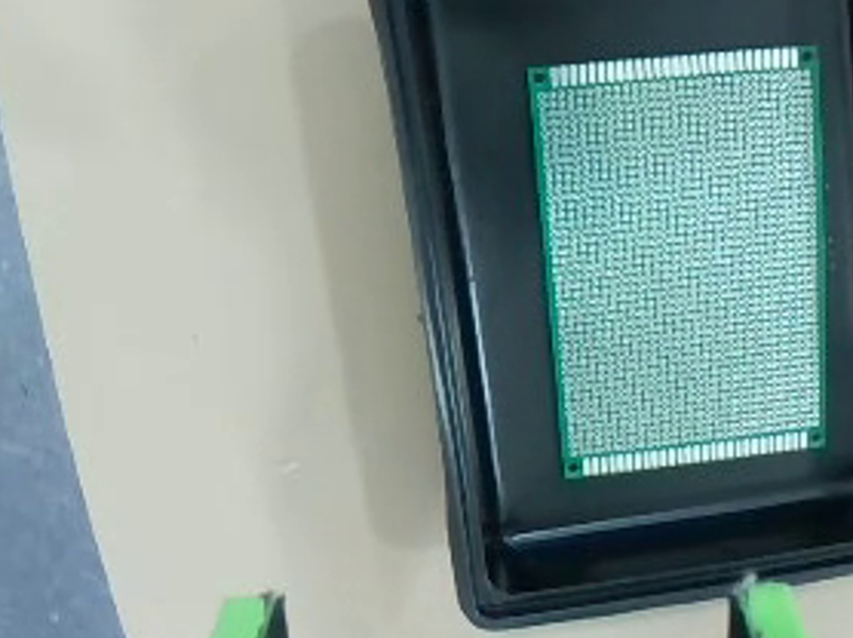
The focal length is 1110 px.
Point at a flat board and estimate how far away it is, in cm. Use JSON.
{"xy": [685, 265], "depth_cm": 30.3}
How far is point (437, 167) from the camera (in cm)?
27.3
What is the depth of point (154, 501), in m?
0.321
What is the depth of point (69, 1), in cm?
27.7
